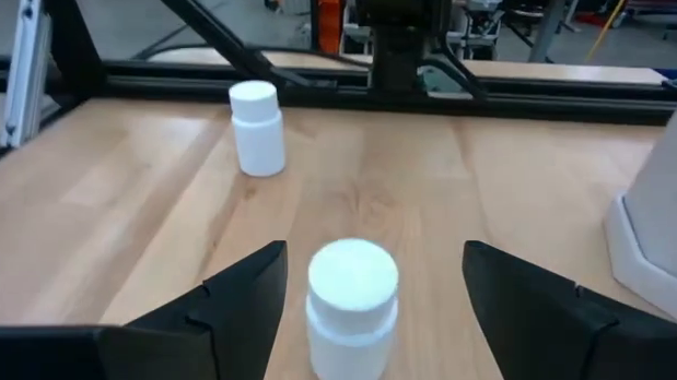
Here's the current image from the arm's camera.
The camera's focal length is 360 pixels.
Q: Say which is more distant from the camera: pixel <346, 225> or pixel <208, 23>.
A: Pixel <208, 23>
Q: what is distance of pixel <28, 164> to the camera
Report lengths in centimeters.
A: Around 30.3cm
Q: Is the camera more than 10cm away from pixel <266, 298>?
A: Nope
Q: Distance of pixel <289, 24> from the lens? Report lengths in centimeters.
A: Around 314.6cm
